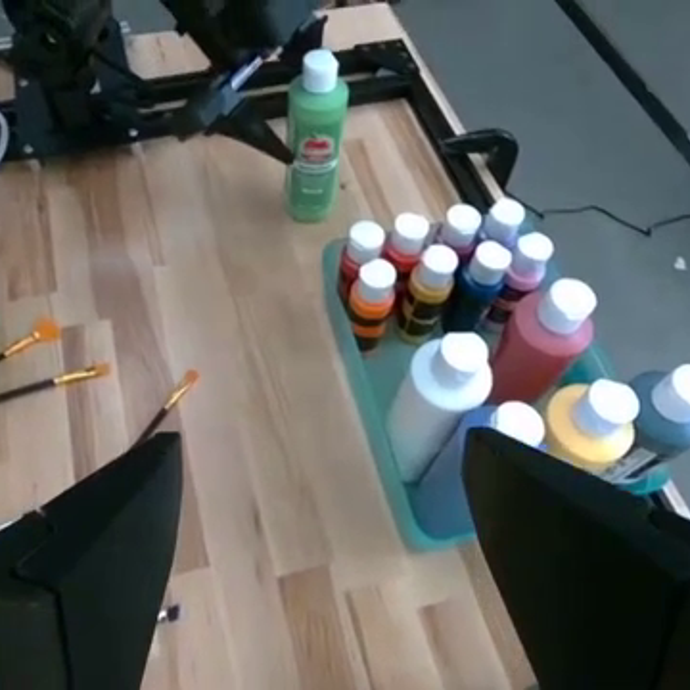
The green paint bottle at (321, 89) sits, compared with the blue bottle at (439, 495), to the left in the photo.
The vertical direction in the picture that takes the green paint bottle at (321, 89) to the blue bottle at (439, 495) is down.
